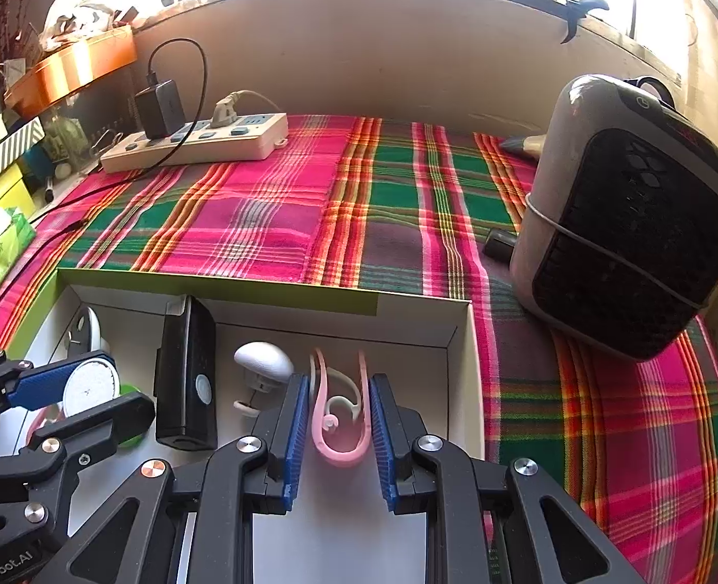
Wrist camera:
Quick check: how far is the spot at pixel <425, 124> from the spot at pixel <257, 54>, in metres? 0.272 metres.
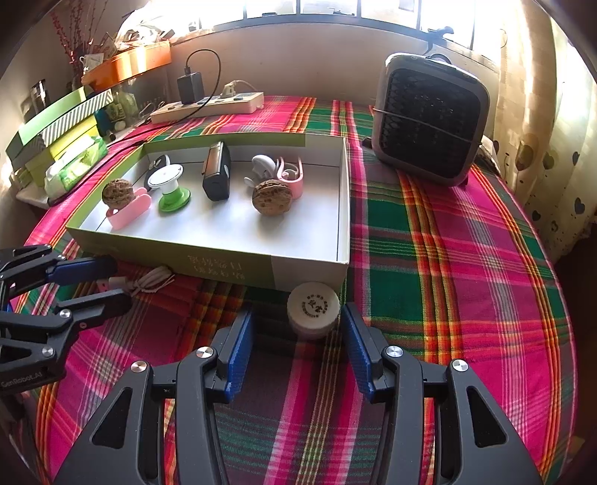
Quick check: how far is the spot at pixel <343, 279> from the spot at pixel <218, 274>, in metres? 0.072 metres.
